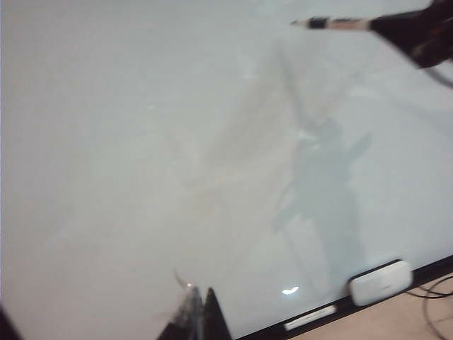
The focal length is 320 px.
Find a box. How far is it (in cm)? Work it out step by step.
Location: (381, 282)
Edge pixels: (349, 296), (412, 271)
Apparent size = √((412 - 349)² + (296 - 271)²) = 68 px
True size ≈ 14.0 cm
Distance from the camera = focal length × true size / apparent size = 320 × 14.0 / 68 = 65.9 cm
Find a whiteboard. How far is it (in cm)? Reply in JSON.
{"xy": [142, 142], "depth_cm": 50.6}
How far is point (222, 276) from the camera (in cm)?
60.9
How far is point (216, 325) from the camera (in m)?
0.080
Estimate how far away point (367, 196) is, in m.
0.616
